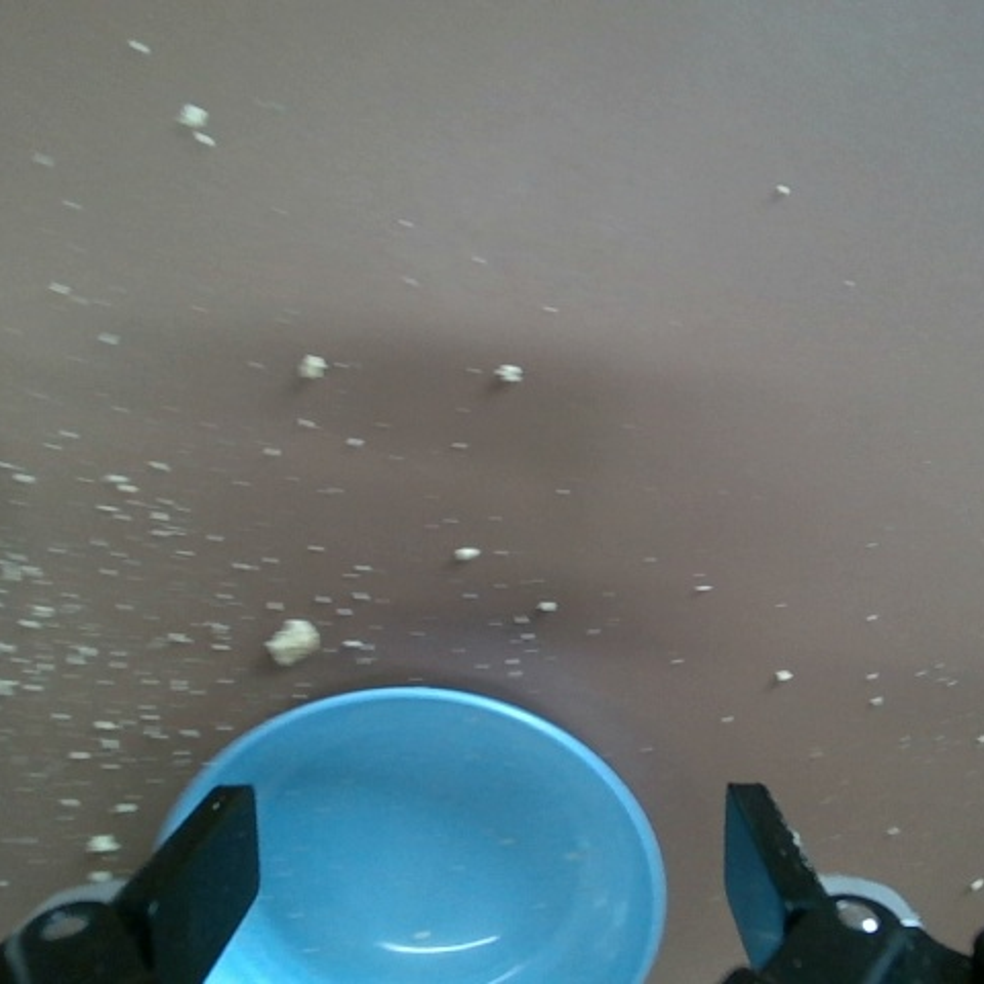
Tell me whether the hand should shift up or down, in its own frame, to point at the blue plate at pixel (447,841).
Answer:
down
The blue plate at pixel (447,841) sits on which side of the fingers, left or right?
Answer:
left
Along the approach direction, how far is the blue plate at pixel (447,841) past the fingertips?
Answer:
15.5 centimeters
